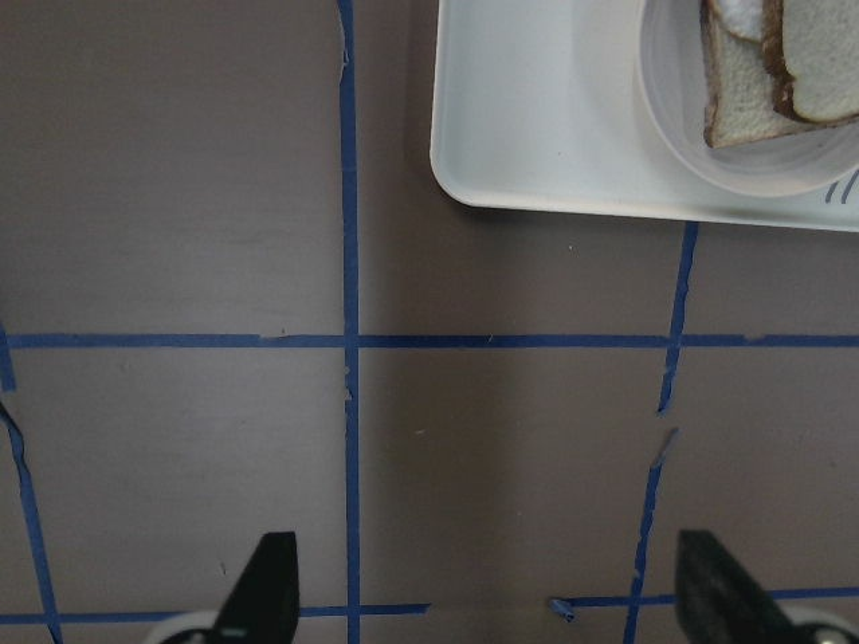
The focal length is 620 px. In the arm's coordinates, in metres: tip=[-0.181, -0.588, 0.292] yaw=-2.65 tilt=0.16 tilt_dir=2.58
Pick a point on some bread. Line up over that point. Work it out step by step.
Bread: pixel (810, 34)
Going straight down, the gripper lands at: (420, 304)
Gap right in the image ≈ 0.232 m
Gap up in the image ≈ 0.166 m
Image right, in the arm's axes = (cos(yaw), sin(yaw)) = (cos(-2.65), sin(-2.65)) = (-0.882, -0.472)
Image up, in the arm's axes = (-sin(yaw), cos(yaw)) = (0.472, -0.882)
Move = gap right × image right + gap up × image up = 0.232 × (-0.882, -0.472) + 0.166 × (0.472, -0.882) = (-0.126, -0.256) m
Goal = tip + move = (-0.181, -0.588) + (-0.126, -0.256) = (-0.307, -0.844) m
Distance to move = √((-0.126)² + (-0.256)²) = 0.285 m
Lined up to begin with (within 0.02 m)? 0.285 ≥ 0.02, so no
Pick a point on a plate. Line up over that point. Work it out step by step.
Plate: pixel (785, 167)
Going straight down, the gripper lands at: (420, 304)
Gap right in the image ≈ 0.254 m
Gap up in the image ≈ 0.090 m
Image right, in the arm's axes = (cos(yaw), sin(yaw)) = (cos(-2.65), sin(-2.65)) = (-0.882, -0.472)
Image up, in the arm's axes = (-sin(yaw), cos(yaw)) = (0.472, -0.882)
Move = gap right × image right + gap up × image up = 0.254 × (-0.882, -0.472) + 0.090 × (0.472, -0.882) = (-0.182, -0.199) m
Goal = tip + move = (-0.181, -0.588) + (-0.182, -0.199) = (-0.363, -0.787) m
Distance to move = √((-0.182)² + (-0.199)²) = 0.270 m
Lined up to begin with (within 0.02 m)? 0.270 ≥ 0.02, so no
